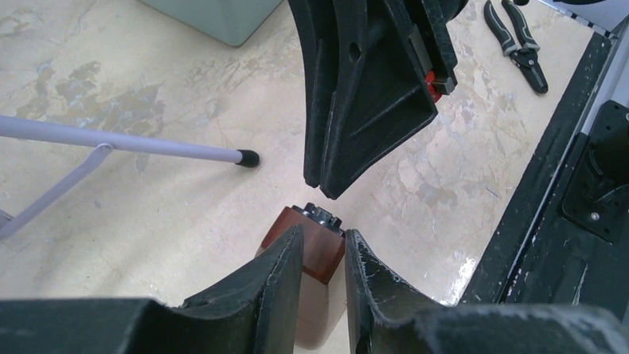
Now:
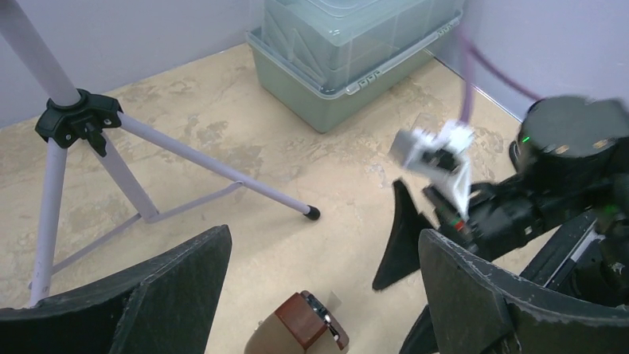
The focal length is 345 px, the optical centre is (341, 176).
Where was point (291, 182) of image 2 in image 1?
[210, 125]
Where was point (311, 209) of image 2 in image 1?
[245, 154]
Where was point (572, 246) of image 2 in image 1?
[577, 118]
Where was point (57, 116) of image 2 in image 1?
out of view
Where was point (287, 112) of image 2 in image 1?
[182, 29]
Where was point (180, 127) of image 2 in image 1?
[28, 84]
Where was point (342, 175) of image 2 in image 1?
[278, 98]
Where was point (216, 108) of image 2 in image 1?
[77, 45]
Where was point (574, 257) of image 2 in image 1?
[585, 130]
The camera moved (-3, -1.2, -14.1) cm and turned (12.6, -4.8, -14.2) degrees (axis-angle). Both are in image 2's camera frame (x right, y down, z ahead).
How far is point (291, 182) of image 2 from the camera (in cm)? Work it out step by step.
In image 1: (210, 125)
Lens distortion: small
Without the rotation = (210, 125) rotated by (-12.6, 4.8, 14.2) degrees = (250, 175)
Shift in x = 250 - 291 = -41 px
Pixels from centre = 250 - 341 = -91 px
Depth = (focal length * move right - pixels from centre * move ahead) / shift = (345 * (-3) - (-91) * (-14.1)) / (-41) = (-1035 - 1283.1) / (-41) = -2318.1 / (-41) = 56.5 cm
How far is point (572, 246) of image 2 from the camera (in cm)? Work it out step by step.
In image 1: (577, 118)
Lens distortion: small
Without the rotation = (577, 118) rotated by (-12.6, 4.8, 14.2) degrees = (622, 260)
Shift in x = 622 - 572 = 50 px
Pixels from centre = 622 - 341 = 281 px
Depth = (focal length * move right - pixels from centre * move ahead) / shift = (345 * (-3) - 281 * (-14.1)) / 50 = (-1035 - (-3962.1)) / 50 = 2927.1 / 50 = 58.5 cm
